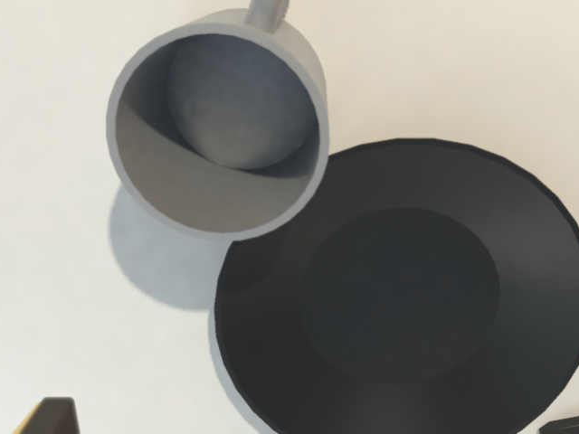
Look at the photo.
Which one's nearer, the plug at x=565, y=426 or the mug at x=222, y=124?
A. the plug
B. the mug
B.
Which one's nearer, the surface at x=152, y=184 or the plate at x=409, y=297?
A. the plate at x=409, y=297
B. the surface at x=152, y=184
B.
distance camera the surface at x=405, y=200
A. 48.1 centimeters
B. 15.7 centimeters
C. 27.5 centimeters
C.
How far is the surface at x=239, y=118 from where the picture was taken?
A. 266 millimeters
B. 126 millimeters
A.
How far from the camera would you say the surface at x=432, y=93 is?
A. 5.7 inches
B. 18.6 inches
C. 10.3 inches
C.
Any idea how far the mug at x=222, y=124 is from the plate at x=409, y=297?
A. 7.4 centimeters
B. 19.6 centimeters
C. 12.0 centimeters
C.
